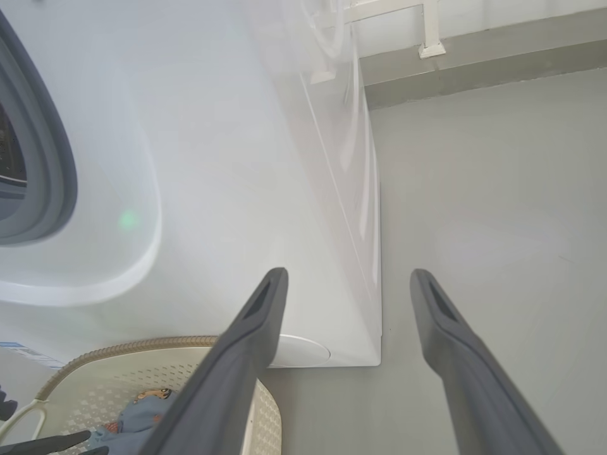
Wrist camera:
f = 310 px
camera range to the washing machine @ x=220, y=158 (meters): 0.187
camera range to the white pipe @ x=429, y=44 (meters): 0.883
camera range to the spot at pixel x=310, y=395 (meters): 0.393
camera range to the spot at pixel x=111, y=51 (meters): 0.156
